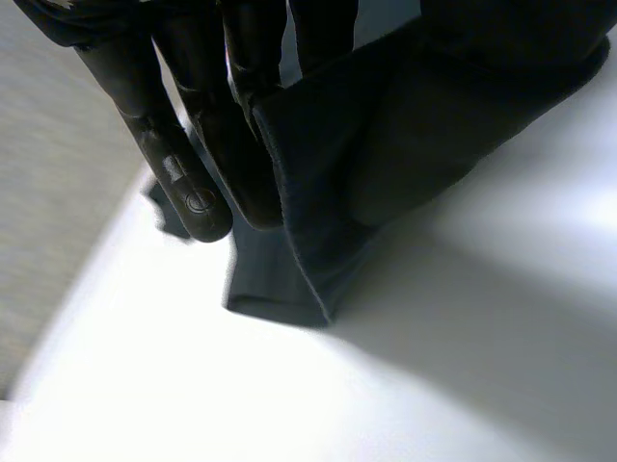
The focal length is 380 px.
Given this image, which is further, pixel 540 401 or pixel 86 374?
pixel 86 374

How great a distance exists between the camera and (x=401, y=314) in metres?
0.221

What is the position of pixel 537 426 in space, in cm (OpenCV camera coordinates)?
(9.7, 8.2, 15.9)

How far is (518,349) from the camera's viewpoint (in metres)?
0.178

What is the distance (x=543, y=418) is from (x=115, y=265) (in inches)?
24.28

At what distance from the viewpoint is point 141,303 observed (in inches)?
18.25

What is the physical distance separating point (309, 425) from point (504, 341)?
117mm

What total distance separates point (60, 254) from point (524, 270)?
0.755 m

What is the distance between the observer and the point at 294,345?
25.4 centimetres

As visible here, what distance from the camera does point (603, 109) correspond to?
0.705 ft

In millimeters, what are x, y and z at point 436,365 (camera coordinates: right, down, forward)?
(66, 68, 195)

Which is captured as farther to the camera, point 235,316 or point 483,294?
point 235,316

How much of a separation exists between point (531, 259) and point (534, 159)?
6.7 cm

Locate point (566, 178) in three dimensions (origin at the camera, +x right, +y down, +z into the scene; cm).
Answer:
(14.2, -3.1, 20.7)

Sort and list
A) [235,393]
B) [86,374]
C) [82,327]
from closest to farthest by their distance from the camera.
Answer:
[235,393] → [86,374] → [82,327]

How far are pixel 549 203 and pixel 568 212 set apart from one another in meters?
0.011

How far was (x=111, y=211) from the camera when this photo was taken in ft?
2.380

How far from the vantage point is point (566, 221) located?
0.642ft

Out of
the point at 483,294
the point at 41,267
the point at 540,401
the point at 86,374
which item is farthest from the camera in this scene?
the point at 41,267

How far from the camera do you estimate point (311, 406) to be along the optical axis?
0.733 feet

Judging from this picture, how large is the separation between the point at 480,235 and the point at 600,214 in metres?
0.057

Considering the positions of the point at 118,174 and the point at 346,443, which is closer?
the point at 346,443

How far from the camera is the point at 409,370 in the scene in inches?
7.95
